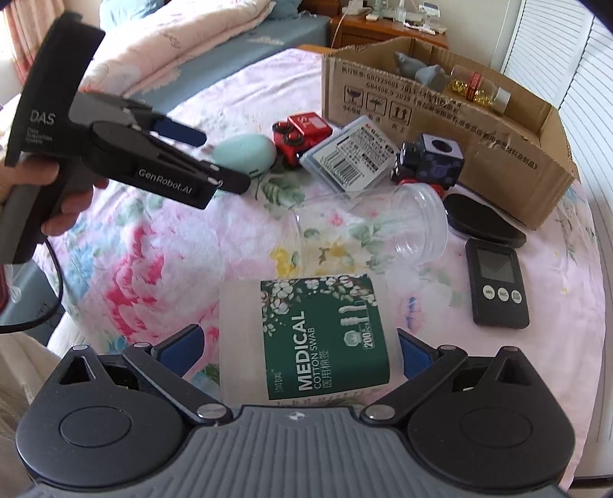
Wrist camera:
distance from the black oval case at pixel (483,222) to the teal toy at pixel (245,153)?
About 205 mm apart.
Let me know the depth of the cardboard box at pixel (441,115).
Looks like 193 mm.
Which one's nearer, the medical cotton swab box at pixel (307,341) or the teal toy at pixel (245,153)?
The nearer one is the medical cotton swab box.
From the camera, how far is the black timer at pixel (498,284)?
Depth: 172 mm.
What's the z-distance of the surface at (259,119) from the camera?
The depth is 286 mm.
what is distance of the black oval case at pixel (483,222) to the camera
Around 197 mm.
